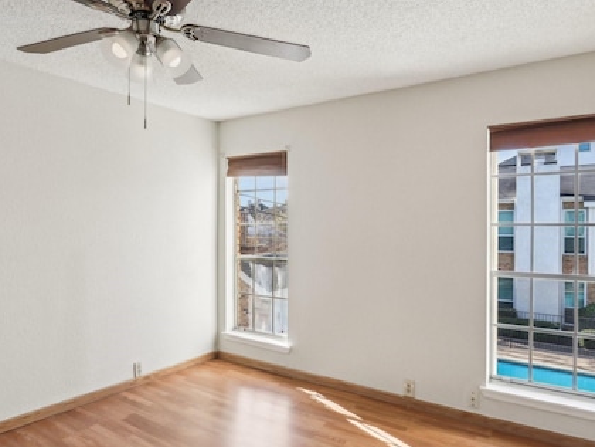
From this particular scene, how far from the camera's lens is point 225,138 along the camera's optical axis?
4.56 metres

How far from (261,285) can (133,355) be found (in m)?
1.41

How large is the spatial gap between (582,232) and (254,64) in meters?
2.49

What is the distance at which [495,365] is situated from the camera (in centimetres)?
314

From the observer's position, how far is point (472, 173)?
10.3 feet

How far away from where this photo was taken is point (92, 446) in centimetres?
271

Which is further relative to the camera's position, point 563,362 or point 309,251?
point 309,251

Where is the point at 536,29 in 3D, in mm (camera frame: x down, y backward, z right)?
(-1096, -2439, 1347)

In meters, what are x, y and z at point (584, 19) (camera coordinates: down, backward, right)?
(-1.09, -2.32, 1.54)

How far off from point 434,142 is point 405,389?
1962mm

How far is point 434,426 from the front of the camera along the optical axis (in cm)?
305

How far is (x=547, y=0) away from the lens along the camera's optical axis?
2.13 metres

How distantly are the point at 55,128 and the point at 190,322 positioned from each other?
7.16 ft

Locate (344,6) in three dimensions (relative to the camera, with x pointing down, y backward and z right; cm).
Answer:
(-111, -219, 24)

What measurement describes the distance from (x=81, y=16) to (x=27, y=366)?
2.42 metres

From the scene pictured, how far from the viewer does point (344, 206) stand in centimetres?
374

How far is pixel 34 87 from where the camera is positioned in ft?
10.1

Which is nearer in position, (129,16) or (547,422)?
(129,16)

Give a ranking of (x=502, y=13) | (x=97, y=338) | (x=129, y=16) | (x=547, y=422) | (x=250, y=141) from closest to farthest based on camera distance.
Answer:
(x=129, y=16)
(x=502, y=13)
(x=547, y=422)
(x=97, y=338)
(x=250, y=141)

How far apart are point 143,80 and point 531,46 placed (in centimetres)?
231

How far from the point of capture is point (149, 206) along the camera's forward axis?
3.90 m

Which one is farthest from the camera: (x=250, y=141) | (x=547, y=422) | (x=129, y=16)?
(x=250, y=141)
